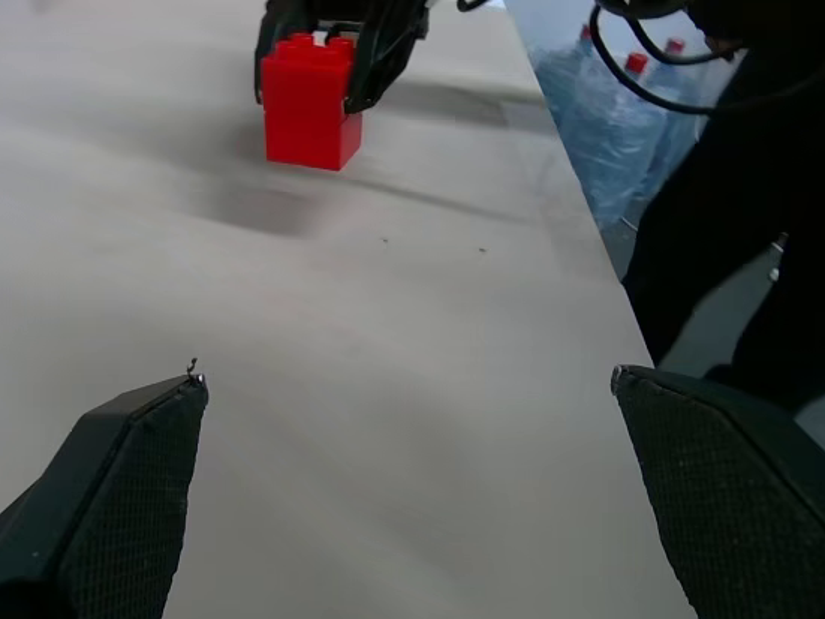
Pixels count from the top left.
distance camera the small red bumpy plastic block
[mm] Just the number.
228
What's the actual width across the small red bumpy plastic block? [mm] Just the number.
31
how long is the thing, the small red bumpy plastic block
[mm] Just the number.
50
